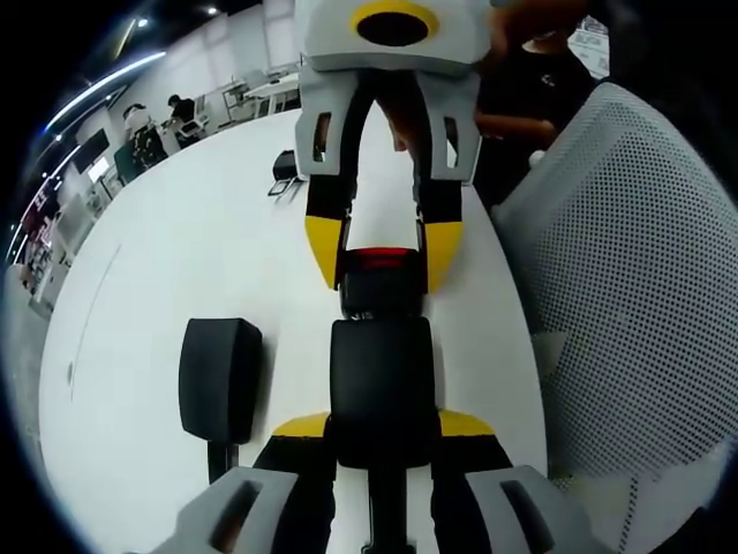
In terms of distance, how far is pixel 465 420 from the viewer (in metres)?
0.089

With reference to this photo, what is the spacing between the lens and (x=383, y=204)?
0.701 feet

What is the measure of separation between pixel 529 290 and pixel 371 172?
0.199 metres

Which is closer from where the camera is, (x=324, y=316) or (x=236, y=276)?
(x=324, y=316)

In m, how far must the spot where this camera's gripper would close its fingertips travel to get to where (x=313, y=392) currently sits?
0.045

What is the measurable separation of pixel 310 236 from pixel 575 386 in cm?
19.4

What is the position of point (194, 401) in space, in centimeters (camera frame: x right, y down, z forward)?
(-10.6, 6.0, 10.0)

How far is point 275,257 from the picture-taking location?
0.186 m

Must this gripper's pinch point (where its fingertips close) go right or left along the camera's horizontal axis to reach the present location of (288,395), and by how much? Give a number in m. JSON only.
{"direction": "left", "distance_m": 0.058}

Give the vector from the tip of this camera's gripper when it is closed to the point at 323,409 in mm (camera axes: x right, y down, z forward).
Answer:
(-36, 6, 10)

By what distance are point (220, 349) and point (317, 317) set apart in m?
0.066

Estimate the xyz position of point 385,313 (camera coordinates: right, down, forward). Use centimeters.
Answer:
(0.3, 1.0, 13.5)

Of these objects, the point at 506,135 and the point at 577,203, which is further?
the point at 506,135

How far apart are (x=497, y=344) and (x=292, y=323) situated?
0.441 feet

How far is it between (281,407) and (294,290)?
0.269ft

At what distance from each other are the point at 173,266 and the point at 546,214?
358mm

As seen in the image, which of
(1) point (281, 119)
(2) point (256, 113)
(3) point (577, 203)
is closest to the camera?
(3) point (577, 203)

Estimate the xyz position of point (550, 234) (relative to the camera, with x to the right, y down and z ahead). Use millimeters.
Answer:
(129, -46, 150)

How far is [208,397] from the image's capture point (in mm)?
101

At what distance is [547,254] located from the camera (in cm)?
15.5

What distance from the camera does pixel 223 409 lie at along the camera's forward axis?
10.0cm

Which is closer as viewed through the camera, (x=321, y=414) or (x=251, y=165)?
(x=321, y=414)

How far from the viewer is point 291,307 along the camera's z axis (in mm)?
161

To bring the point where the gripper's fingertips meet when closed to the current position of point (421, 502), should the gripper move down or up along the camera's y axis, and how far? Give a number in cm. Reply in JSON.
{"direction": "down", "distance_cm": 5.3}

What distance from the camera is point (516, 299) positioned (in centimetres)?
15.8

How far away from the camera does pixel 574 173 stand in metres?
0.120

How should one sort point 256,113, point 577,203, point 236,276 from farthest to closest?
1. point 256,113
2. point 236,276
3. point 577,203
